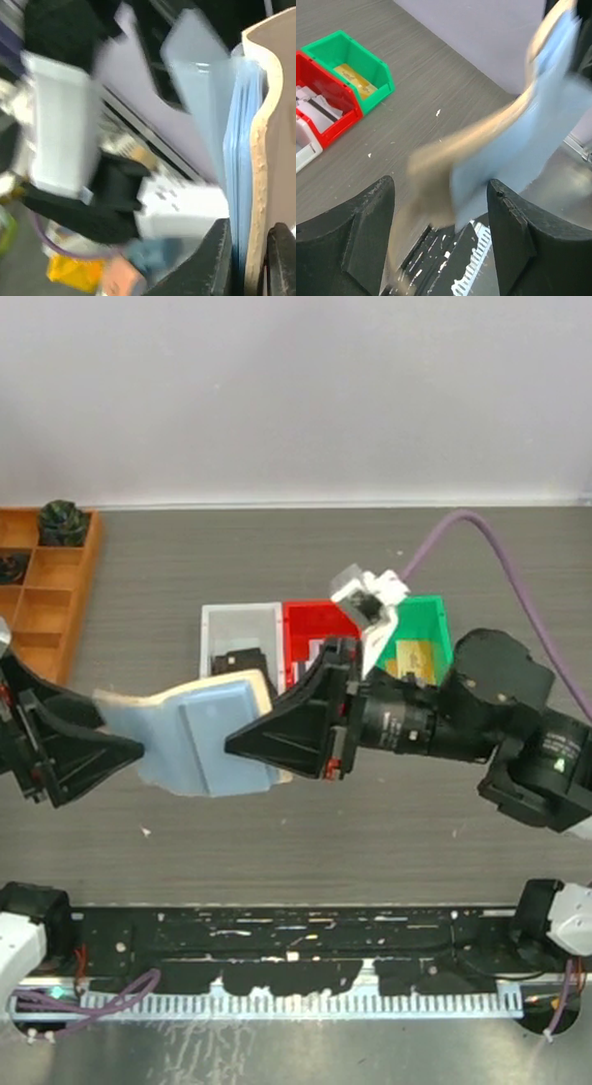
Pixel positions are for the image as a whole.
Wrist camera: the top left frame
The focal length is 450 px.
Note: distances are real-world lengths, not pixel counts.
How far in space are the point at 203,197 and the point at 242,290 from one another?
40.1 centimetres

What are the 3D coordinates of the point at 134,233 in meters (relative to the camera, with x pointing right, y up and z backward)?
(-0.013, -0.097, -0.523)

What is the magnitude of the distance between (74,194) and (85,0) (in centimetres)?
23.4

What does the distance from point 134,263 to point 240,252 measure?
2.600ft

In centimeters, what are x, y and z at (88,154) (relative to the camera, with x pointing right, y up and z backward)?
(-5.7, -0.7, -48.0)

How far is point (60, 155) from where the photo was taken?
472 millimetres

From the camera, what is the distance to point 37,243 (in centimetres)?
355.9

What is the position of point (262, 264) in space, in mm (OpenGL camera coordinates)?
(32, -33, -122)

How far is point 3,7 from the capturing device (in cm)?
68.9

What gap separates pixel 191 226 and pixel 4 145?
289 millimetres

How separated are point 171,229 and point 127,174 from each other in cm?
8.2

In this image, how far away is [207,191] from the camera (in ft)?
1.714

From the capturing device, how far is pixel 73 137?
17.80 inches

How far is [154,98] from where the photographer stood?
78.6cm

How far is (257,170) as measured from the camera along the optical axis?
0.128 meters

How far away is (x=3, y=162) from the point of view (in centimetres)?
64.5

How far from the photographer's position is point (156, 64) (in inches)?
9.82
